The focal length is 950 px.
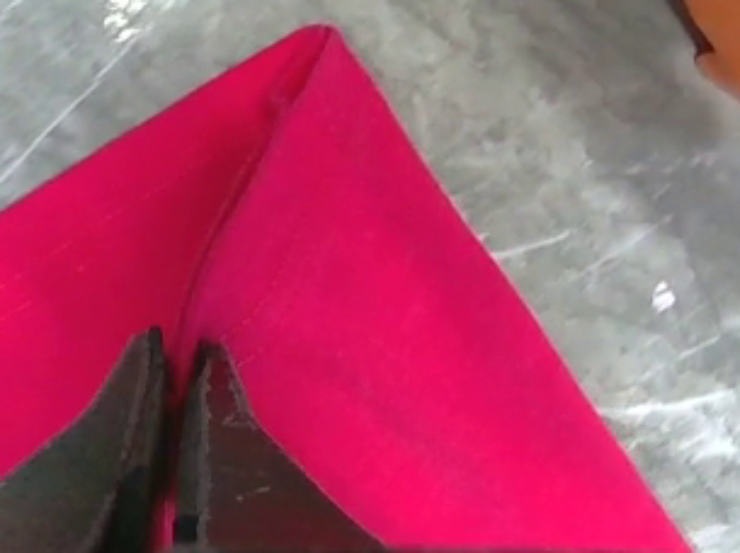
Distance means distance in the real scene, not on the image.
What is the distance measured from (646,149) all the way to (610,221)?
0.02 meters

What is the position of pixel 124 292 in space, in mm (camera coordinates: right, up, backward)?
(-54, -3, -203)

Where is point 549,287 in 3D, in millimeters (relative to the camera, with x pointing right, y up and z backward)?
(44, -3, -245)

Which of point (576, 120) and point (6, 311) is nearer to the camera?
point (6, 311)

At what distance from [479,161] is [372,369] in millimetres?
56

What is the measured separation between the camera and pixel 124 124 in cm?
20.0

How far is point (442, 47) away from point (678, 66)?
0.06 m

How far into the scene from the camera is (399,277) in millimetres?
221

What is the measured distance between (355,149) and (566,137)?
5.6 centimetres

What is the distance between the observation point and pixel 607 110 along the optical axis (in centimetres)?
23.8

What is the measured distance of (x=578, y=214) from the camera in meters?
0.24

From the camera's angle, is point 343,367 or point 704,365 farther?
point 704,365

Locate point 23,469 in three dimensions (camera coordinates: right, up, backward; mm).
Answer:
(-34, -19, -89)

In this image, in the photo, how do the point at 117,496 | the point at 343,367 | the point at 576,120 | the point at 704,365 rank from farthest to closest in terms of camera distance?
the point at 704,365
the point at 576,120
the point at 343,367
the point at 117,496

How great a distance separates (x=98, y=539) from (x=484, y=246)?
0.17 metres

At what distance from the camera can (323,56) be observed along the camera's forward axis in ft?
0.68

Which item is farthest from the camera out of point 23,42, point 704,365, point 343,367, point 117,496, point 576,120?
point 704,365

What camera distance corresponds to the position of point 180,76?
0.662ft

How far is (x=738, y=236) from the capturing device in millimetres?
260

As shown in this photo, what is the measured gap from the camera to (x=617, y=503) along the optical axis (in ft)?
0.85

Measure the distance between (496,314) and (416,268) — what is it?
1.01 inches

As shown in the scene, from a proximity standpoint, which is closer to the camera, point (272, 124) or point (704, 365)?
point (272, 124)

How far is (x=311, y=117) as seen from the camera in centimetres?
20.5
